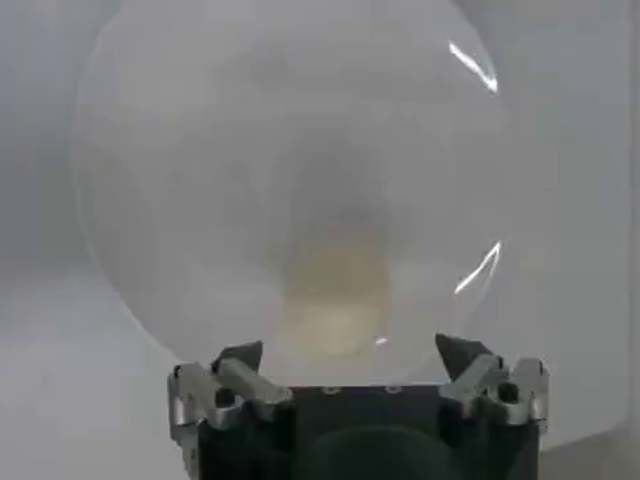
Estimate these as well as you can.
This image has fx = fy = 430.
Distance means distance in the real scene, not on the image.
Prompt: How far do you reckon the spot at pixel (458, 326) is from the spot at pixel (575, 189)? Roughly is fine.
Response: 17 centimeters.

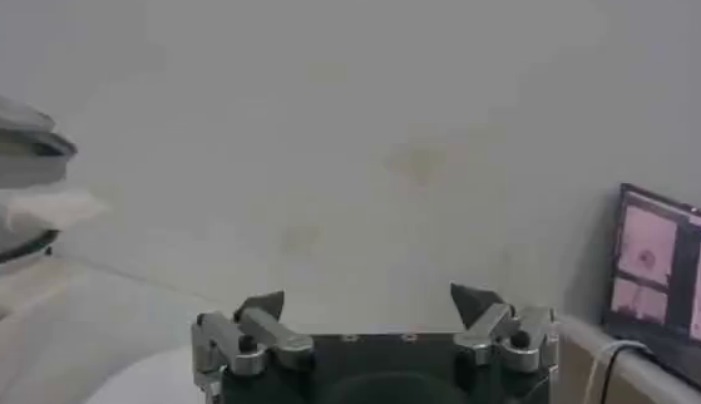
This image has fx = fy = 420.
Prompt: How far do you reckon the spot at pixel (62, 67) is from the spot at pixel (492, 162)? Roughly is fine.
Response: 68 centimeters.

